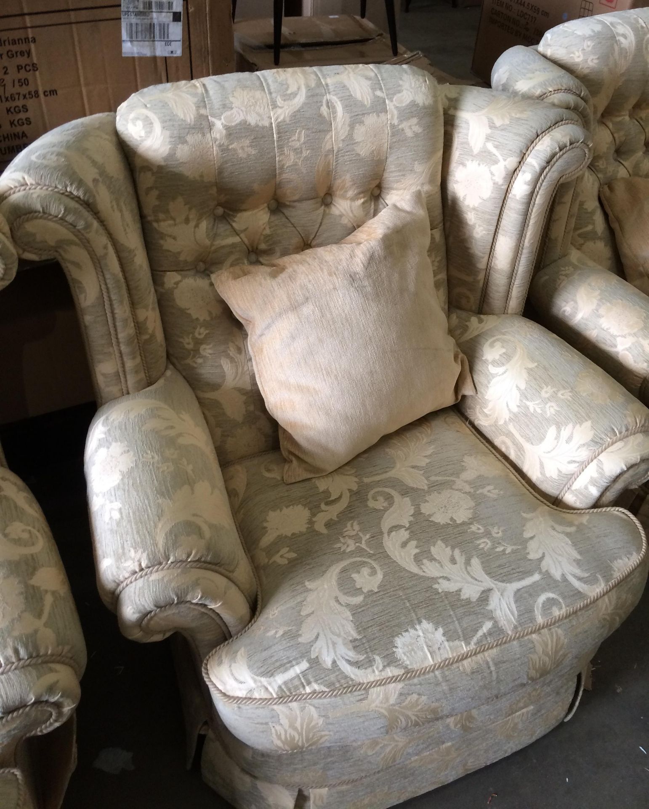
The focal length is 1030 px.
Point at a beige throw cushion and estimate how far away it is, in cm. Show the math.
Position in the image: (347, 340)
Edge pixels: (294, 480), (410, 194)
Size in the image = sqrt((410 - 294)^2 + (480 - 194)^2) = 309 px
True size: about 50.8 cm
Depth = focal length * true size / size in the image = 1030 * 50.8 / 309 = 169.3 cm
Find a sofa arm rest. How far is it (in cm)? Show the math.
Position in the image: (166, 519)
Edge pixels: (134, 393), (200, 655)
Size in the image = sqrt((200 - 134)^2 + (655 - 393)^2) = 270 px
True size: about 38.8 cm
Depth = focal length * true size / size in the image = 1030 * 38.8 / 270 = 148.0 cm
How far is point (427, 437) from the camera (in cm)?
179.7
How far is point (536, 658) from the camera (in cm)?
152.4
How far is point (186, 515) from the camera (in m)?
1.464
